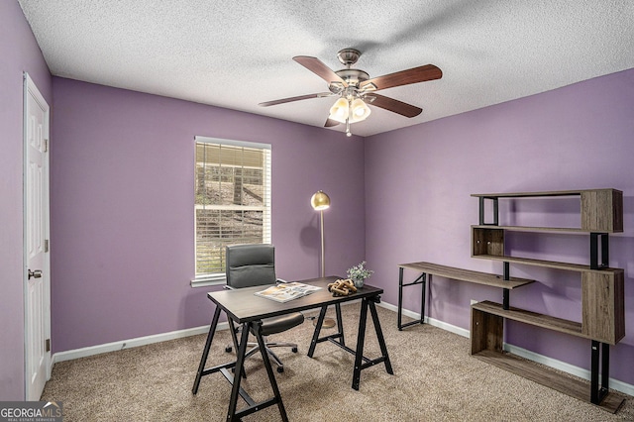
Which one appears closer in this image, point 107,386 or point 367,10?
point 367,10

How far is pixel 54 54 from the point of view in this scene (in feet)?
8.21

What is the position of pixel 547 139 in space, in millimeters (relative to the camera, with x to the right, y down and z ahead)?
(2178, -679, 3076)

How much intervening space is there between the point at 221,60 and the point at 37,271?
1.98 meters

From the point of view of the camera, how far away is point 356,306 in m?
4.72

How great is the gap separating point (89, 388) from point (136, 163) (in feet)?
6.58

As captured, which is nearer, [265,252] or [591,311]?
[591,311]

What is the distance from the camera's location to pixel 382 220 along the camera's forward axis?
190 inches

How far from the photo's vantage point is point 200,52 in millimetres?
2445

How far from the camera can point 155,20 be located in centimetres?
203

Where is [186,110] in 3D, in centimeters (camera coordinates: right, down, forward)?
(-142, -110, 356)

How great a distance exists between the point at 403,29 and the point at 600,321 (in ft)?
8.27

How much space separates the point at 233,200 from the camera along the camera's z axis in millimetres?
3908

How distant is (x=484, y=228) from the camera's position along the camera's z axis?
3266 mm

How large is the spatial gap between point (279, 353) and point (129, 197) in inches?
84.4

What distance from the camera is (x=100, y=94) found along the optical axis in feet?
10.2

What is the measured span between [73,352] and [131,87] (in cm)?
255

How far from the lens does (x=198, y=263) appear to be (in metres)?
3.70

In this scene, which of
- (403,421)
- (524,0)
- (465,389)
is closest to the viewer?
(524,0)

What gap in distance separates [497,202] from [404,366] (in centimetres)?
186

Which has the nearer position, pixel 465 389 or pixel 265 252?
pixel 465 389

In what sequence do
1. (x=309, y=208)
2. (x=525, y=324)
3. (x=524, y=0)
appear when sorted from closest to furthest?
(x=524, y=0), (x=525, y=324), (x=309, y=208)

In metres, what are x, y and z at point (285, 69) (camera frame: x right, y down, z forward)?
(-0.26, -1.18, 2.72)
